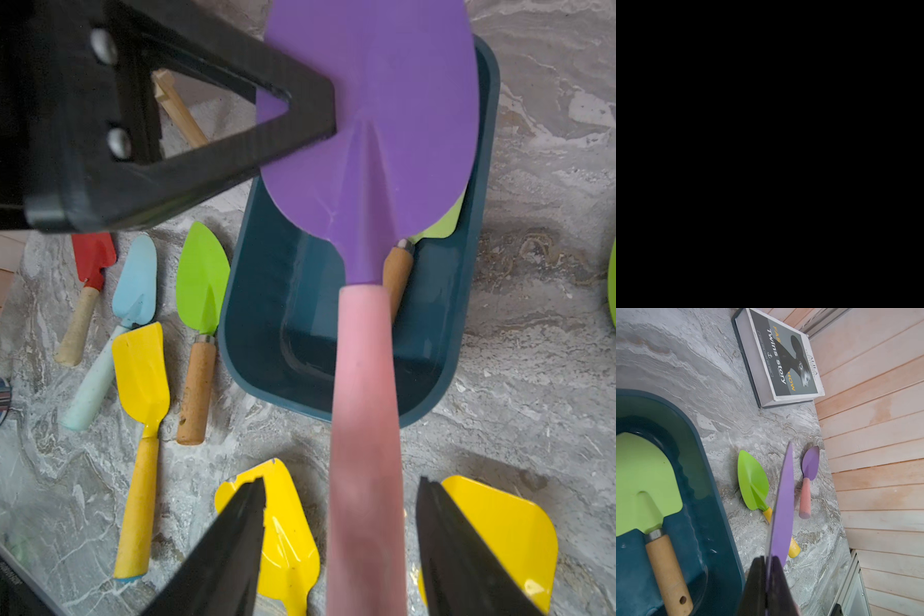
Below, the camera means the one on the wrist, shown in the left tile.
L/R of the dark teal plastic storage box at (435, 331) w.r.t. gripper ... right
forward fingertip travel left to the dark teal plastic storage box at (435, 331) (centimeters) ... 15.3
gripper-frame offset to the purple-bladed pink-handled plastic shovel at (371, 134) (centimeters; positive means right and down and forward) ... 0.8, -8.4, 6.4
